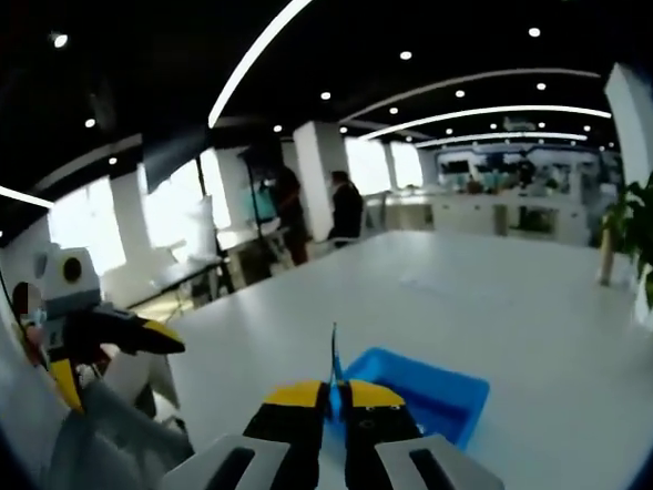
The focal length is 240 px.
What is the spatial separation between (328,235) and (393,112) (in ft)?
11.87

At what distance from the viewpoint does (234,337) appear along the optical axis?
47.8 cm

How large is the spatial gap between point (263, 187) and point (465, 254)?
1831mm

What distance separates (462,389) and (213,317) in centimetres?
63.1

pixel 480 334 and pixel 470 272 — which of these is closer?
pixel 480 334

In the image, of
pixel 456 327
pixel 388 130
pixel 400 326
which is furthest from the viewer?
pixel 388 130

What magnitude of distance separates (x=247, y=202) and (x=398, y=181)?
4.10 metres

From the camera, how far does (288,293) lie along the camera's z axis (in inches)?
26.97

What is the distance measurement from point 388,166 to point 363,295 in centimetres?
516.4

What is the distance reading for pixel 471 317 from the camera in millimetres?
379

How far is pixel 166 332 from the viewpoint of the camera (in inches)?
6.61

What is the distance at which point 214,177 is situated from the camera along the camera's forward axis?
3811 mm

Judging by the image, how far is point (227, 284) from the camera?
98.3 centimetres

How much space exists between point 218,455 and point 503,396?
327mm

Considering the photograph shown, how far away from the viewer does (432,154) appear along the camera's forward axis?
198.08 inches

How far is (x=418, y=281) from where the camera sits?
0.60 metres

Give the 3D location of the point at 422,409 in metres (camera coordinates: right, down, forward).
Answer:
(0.118, 0.199, 0.218)

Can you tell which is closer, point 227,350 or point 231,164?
point 227,350

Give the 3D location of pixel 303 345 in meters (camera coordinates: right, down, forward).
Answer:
(-0.045, 0.189, 0.416)

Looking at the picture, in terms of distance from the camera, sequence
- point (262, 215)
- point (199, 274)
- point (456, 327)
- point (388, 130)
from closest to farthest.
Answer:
point (456, 327) < point (199, 274) < point (262, 215) < point (388, 130)

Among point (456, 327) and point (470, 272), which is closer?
point (456, 327)

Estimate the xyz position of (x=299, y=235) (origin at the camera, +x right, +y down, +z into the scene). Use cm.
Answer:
(-31.9, -11.4, 280.7)

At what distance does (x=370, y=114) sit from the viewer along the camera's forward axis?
4156 millimetres
